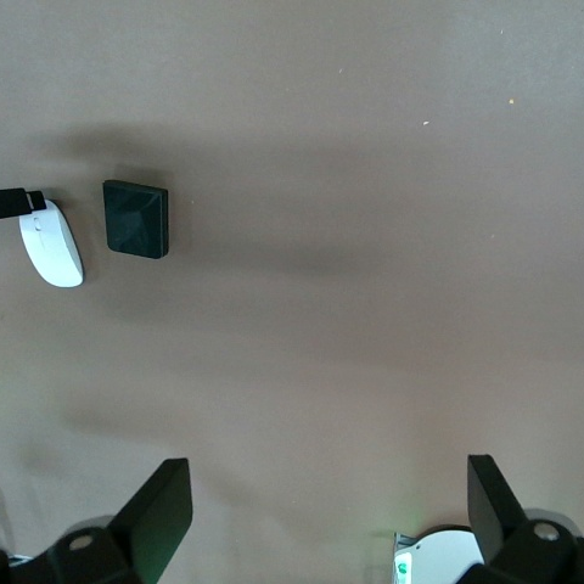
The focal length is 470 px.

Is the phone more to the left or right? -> left
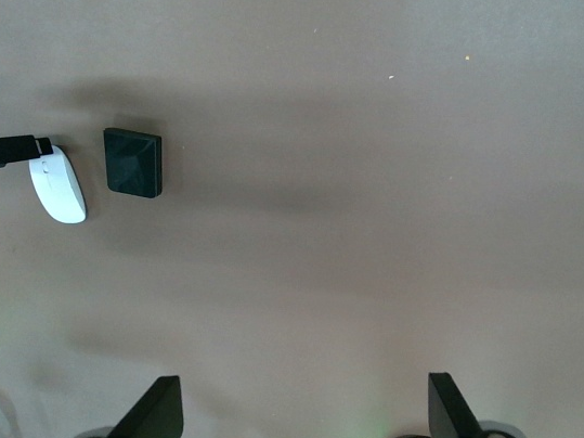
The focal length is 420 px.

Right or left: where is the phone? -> left
